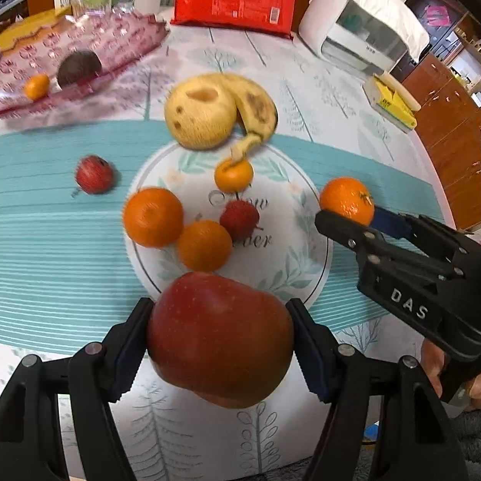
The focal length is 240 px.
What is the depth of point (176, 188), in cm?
20.6
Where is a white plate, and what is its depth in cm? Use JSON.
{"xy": [285, 259], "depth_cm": 20.9}
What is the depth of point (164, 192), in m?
0.166
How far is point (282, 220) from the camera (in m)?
0.222
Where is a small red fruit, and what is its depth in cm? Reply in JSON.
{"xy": [240, 216], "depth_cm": 17.9}
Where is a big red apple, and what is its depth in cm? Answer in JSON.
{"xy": [219, 336], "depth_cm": 7.3}
